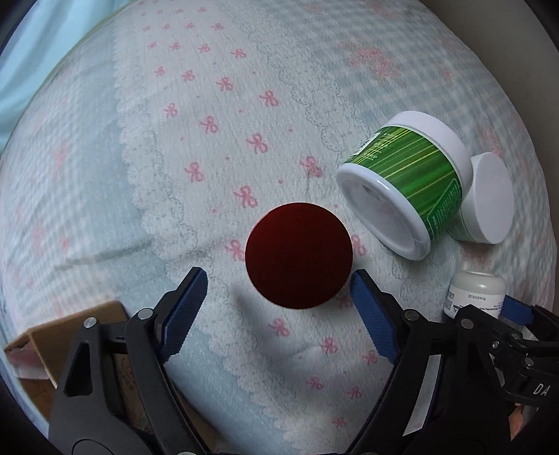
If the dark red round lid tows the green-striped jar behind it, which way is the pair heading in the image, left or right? left
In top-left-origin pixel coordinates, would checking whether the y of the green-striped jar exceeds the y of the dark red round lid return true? no
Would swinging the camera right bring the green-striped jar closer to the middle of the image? yes
